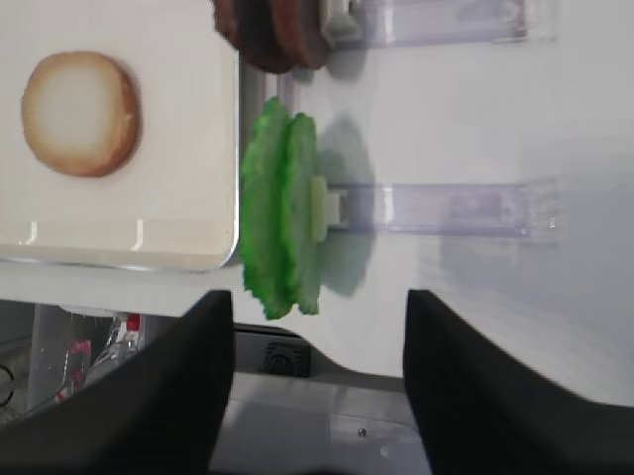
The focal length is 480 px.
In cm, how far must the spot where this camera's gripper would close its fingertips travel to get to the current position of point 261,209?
10.4

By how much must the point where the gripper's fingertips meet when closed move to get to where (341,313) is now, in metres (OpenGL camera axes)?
(0.015, -0.037, -0.208)

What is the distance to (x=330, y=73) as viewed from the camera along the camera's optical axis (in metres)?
0.329

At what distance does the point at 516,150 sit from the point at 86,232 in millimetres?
315

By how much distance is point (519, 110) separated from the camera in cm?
30.0

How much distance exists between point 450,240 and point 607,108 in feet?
0.392

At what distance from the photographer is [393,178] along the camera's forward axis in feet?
1.047

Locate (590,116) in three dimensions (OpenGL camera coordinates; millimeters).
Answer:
(161, 63, -291)

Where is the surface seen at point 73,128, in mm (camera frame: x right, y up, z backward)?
(-180, 69, -356)

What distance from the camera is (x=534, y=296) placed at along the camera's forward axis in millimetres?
300

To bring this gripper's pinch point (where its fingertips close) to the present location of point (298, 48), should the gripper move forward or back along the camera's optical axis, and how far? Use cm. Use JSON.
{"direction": "forward", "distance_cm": 13.6}

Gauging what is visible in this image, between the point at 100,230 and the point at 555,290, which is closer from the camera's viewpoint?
the point at 555,290

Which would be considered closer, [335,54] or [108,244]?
[335,54]

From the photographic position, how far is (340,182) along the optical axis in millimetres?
328

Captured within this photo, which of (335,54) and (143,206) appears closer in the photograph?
(335,54)

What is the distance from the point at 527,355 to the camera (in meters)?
0.302

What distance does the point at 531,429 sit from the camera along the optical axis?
62mm

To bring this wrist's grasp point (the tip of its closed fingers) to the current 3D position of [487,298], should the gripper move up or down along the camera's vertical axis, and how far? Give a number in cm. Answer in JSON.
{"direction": "down", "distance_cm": 2.3}

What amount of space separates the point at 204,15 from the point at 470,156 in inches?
8.36

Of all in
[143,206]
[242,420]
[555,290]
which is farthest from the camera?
[242,420]

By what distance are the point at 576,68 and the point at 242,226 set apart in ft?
0.733

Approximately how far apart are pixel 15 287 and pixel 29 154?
107 millimetres

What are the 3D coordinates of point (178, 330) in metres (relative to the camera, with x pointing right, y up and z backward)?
(-0.028, -0.021, -0.096)

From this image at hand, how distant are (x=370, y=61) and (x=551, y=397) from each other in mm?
282

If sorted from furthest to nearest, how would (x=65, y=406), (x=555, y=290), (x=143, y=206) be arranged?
(x=143, y=206) → (x=555, y=290) → (x=65, y=406)

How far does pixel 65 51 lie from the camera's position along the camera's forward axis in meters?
0.378

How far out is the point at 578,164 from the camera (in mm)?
293
